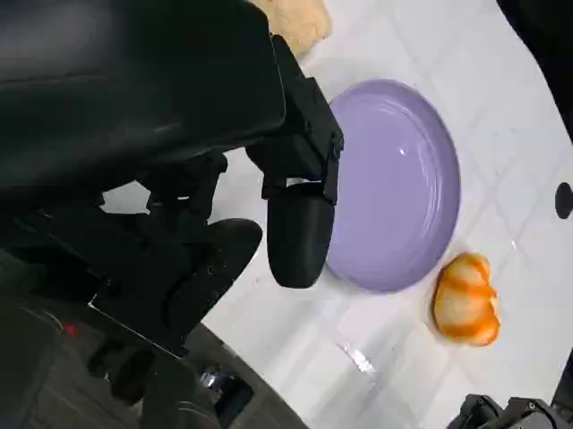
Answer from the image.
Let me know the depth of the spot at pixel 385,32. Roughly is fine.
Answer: 0.35 meters
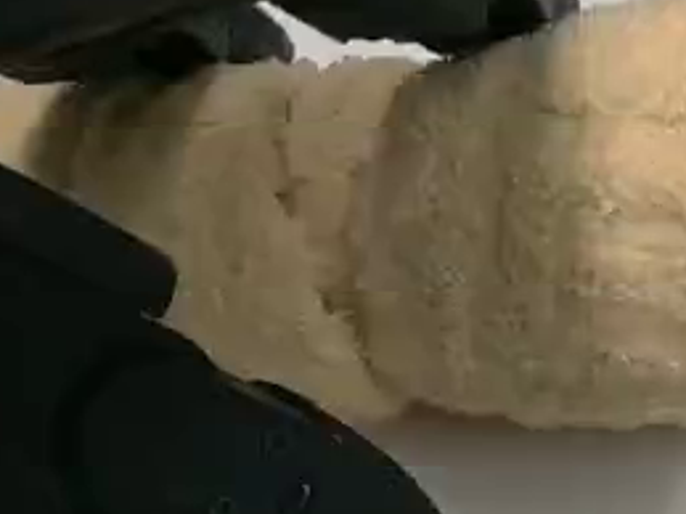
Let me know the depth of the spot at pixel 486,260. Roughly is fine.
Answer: 0.14 meters
